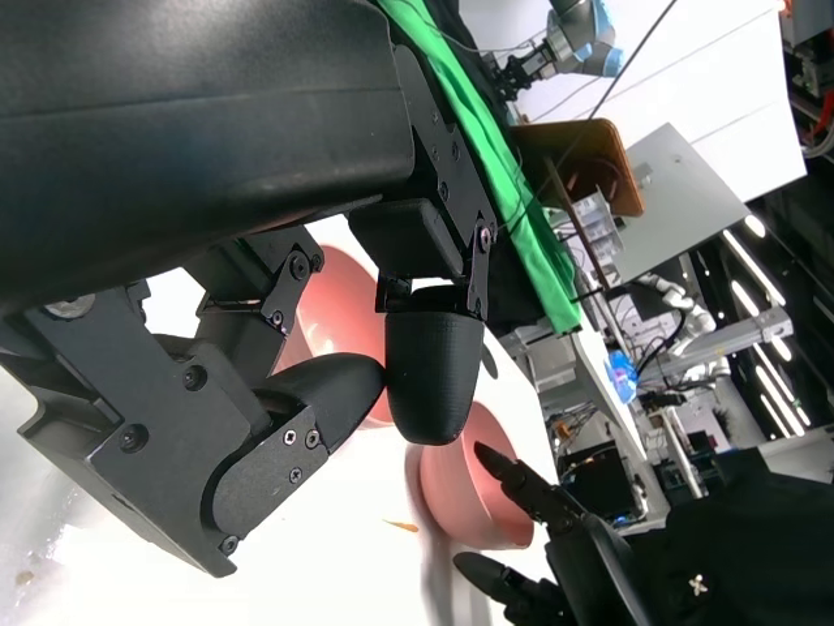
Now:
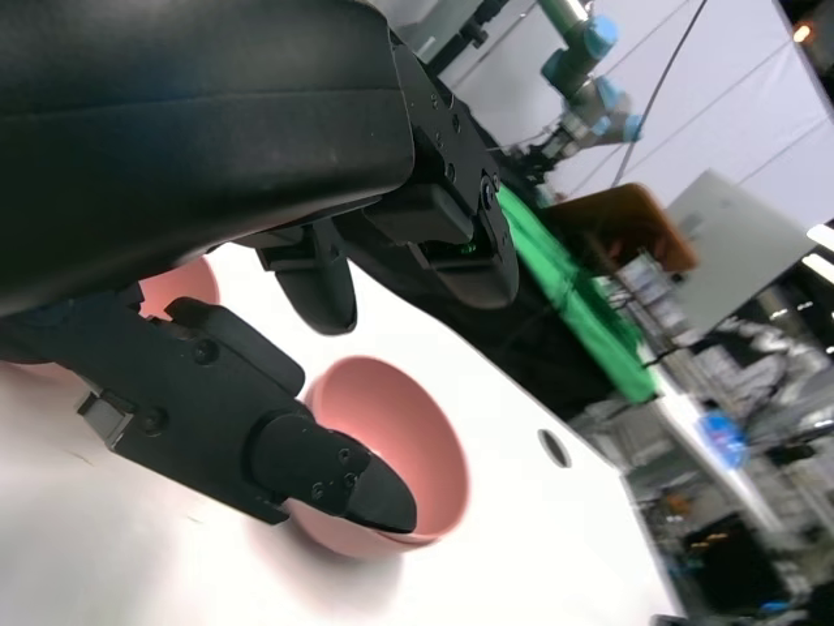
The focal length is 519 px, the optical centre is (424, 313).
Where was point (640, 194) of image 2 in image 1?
[608, 132]
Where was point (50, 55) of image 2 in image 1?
on the gripper
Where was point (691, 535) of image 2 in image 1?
[569, 456]
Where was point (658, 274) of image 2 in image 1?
[606, 214]
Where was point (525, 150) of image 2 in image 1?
[503, 61]
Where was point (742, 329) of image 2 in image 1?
[659, 282]
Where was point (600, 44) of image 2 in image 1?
out of view
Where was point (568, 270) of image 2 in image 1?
[524, 194]
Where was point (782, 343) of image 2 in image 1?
[689, 302]
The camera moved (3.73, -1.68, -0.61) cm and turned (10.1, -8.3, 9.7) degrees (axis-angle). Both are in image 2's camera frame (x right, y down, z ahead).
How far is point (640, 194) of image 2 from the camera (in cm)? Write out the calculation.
Match in image 1: (608, 132)
Lens distortion: small
Without the rotation = (608, 132) rotated by (-10.1, 8.3, -9.7) degrees = (659, 187)
Parallax in x = 659 - 640 = 19 px
Pixels from centre = 659 - 424 = 235 px
Depth = (focal length * move right - pixels from centre * move ahead) / parallax = (519 * 3.73 - 235 * (-0.61)) / 19 = (1935.87 - (-143.35)) / 19 = 2079.22 / 19 = 109.4 cm
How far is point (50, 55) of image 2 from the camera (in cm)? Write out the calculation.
Match in image 1: it moves with the camera, so can't triangulate
Depth: about 5.1 cm
